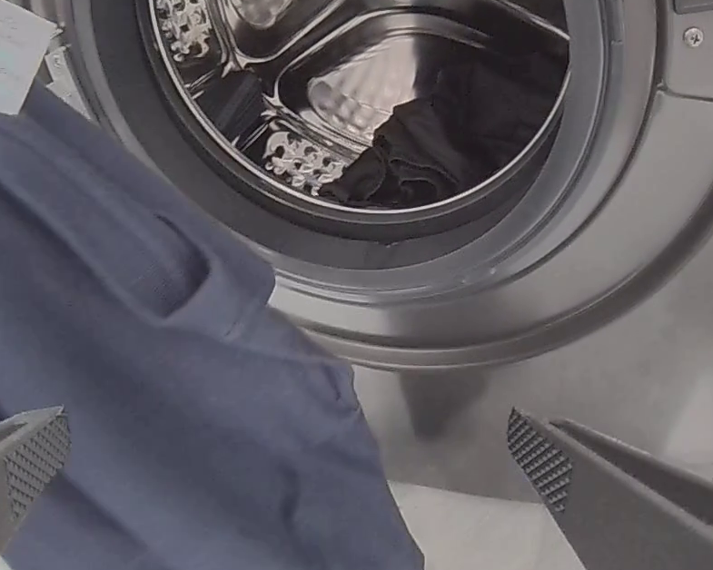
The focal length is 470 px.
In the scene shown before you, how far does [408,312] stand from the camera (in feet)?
1.057

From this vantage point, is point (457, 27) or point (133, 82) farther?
point (457, 27)

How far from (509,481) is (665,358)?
8.93 inches

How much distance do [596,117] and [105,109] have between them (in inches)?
11.94

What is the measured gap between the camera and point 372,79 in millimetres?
503

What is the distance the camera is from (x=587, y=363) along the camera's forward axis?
0.297m

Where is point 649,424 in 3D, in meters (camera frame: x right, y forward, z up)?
(0.212, 0.324, -0.107)

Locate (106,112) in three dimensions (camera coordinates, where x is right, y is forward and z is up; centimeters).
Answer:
(-17.6, 28.7, 11.8)

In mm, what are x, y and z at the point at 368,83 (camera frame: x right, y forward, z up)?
(18, 508, 229)

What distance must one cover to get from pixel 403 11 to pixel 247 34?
21.3 cm

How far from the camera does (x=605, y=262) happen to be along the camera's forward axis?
24.4cm

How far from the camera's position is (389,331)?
346mm

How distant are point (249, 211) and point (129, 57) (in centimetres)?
15.0

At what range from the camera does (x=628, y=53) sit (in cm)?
16.8

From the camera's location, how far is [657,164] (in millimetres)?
198

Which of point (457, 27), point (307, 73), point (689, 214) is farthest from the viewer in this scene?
point (307, 73)

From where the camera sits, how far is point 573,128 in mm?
200

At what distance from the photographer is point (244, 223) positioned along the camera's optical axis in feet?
1.150

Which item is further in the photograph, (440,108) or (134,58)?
(440,108)

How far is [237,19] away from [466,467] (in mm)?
564

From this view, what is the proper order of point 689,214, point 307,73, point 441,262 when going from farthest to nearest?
1. point 307,73
2. point 441,262
3. point 689,214

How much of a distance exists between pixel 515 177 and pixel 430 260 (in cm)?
7.6

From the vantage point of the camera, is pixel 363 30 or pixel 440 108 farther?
pixel 363 30
